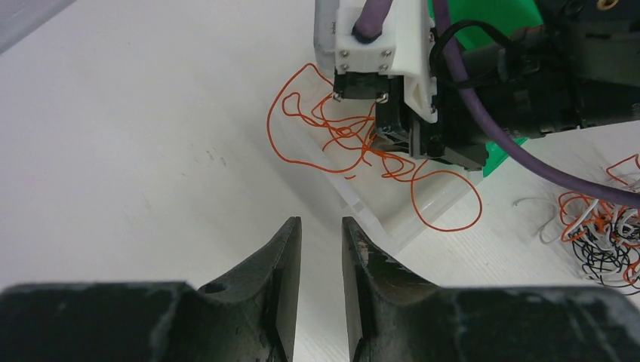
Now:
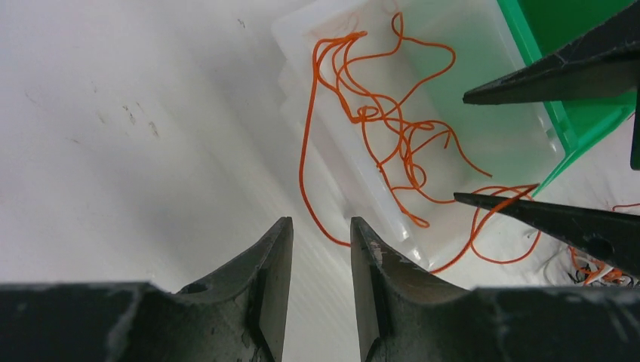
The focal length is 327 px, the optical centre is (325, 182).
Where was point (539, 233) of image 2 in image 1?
[528, 201]
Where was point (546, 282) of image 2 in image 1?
[548, 244]
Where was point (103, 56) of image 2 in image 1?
[193, 125]
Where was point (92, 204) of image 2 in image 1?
[193, 209]
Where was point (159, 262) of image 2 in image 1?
[231, 242]
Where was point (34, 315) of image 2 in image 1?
on the gripper
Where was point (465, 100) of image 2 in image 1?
moved
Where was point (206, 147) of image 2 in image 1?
[253, 168]
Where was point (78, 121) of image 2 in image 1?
[183, 163]
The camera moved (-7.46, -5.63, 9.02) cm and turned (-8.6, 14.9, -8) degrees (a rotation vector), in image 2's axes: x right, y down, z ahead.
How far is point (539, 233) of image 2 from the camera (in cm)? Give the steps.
Match in image 1: (528, 201)
Lens distortion: small
Corrected for the turn = (528, 201) rotated by (8.6, -14.9, 8) degrees = (424, 172)
Parallax in x = 424 - 539 = -115 px
Pixels from centre = 424 - 325 = 99 px
Depth = (focal length × move right - pixels from centre × move ahead) / parallax = (327 × (-7.46) - 99 × 9.02) / (-115) = (-2439.42 - 892.98) / (-115) = -3332.4 / (-115) = 29.0 cm
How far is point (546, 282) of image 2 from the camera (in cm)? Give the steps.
Match in image 1: (548, 244)
Lens distortion: small
Corrected for the turn = (548, 244) rotated by (8.6, -14.9, 8) degrees = (431, 210)
Parallax in x = 431 - 546 = -115 px
Pixels from centre = 431 - 325 = 106 px
Depth = (focal length × move right - pixels from centre × move ahead) / parallax = (327 × (-7.46) - 106 × 9.02) / (-115) = (-2439.42 - 956.12) / (-115) = -3395.54 / (-115) = 29.5 cm
